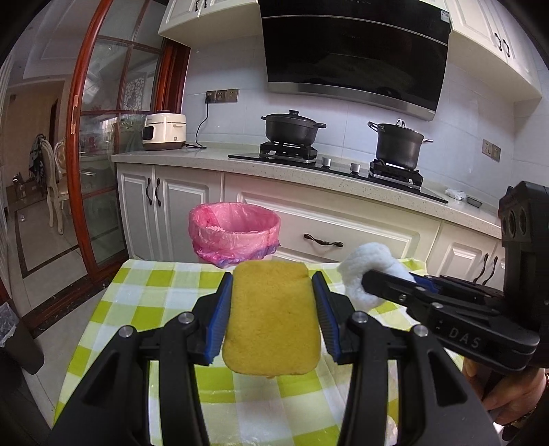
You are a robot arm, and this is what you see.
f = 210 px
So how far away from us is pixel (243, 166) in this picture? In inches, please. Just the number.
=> 25.3
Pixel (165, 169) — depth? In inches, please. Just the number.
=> 31.0
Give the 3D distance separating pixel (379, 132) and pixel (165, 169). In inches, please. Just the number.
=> 35.2
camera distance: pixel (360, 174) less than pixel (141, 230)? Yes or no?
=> Yes
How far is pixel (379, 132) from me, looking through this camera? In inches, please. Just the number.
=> 28.3
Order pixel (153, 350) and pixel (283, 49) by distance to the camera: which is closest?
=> pixel (153, 350)
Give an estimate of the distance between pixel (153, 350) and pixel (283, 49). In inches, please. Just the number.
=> 45.8
